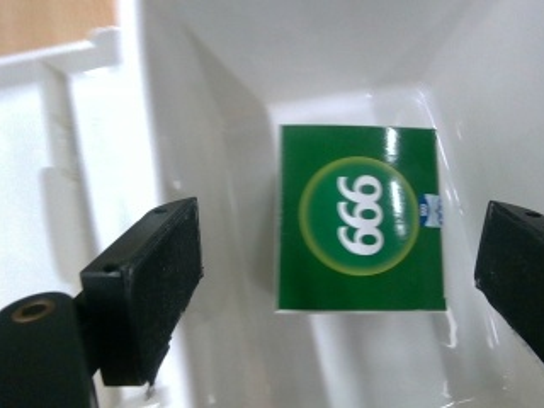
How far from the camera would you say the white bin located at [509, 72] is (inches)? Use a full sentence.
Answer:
The camera is separated from the white bin located at [509, 72] by 7.6 in.
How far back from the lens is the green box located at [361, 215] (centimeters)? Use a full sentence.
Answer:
The range from the camera to the green box located at [361, 215] is 17.0 cm.
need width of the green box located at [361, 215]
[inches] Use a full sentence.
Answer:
The width of the green box located at [361, 215] is 2.9 in.
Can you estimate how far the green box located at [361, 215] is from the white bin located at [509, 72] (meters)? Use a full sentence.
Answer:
The direct distance between the white bin located at [509, 72] and the green box located at [361, 215] works out to 0.113 m.
